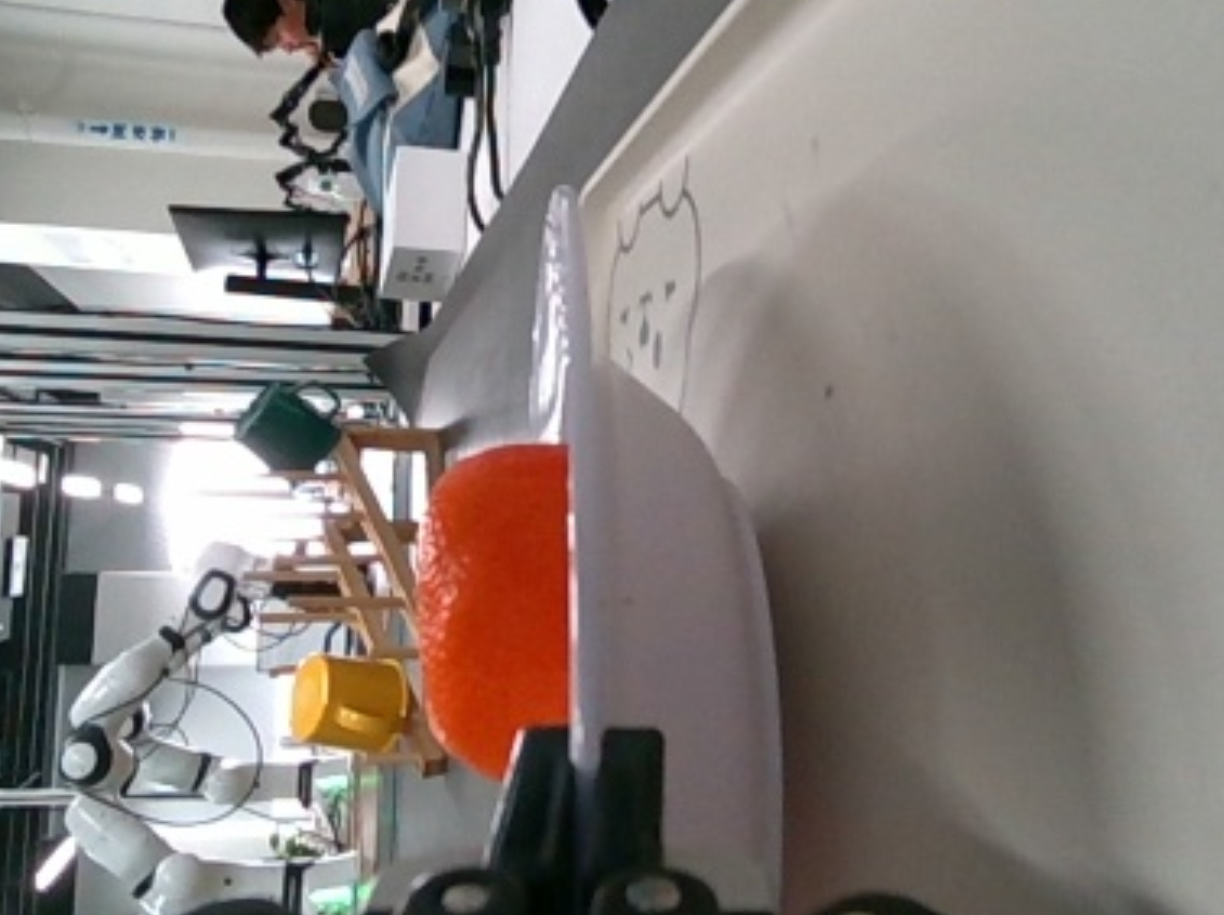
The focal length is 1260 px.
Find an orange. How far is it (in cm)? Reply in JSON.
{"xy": [491, 543], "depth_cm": 22.4}
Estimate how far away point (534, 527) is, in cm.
22.3
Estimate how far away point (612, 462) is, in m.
0.186
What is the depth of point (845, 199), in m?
0.226
